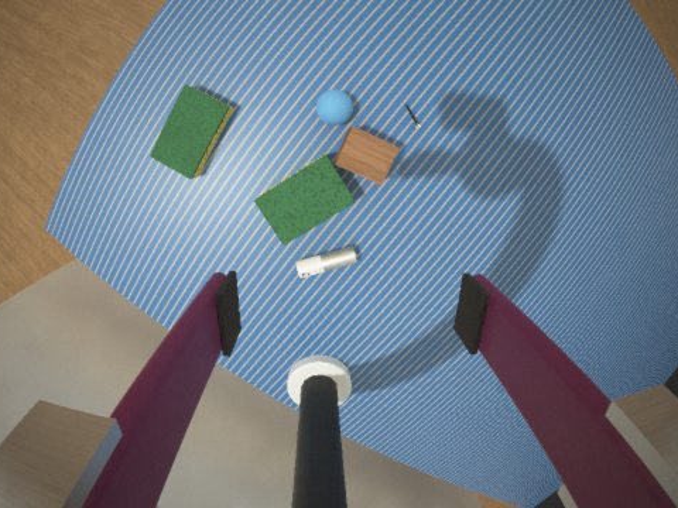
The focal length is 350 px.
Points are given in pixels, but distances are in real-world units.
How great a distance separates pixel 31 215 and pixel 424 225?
151.4cm

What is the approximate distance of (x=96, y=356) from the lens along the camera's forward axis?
461 mm

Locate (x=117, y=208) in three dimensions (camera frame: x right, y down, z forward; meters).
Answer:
(-0.286, -0.060, 0.392)

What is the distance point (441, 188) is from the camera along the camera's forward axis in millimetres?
408

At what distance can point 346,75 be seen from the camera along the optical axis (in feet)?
1.191

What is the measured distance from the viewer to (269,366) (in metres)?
0.472

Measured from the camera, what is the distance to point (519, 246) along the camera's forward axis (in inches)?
17.20

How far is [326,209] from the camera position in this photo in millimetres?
368

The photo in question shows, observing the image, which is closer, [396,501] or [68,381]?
[68,381]

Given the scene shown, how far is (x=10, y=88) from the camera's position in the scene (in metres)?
0.879

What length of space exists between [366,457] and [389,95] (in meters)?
0.752

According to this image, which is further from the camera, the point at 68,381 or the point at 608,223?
the point at 608,223

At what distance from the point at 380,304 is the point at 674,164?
0.591m

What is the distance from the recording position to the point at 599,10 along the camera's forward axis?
13.15 inches

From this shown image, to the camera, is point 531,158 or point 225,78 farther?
point 531,158

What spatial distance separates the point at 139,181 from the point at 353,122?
0.273 meters

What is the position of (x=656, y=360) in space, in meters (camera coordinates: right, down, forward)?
(0.721, 0.238, 0.542)

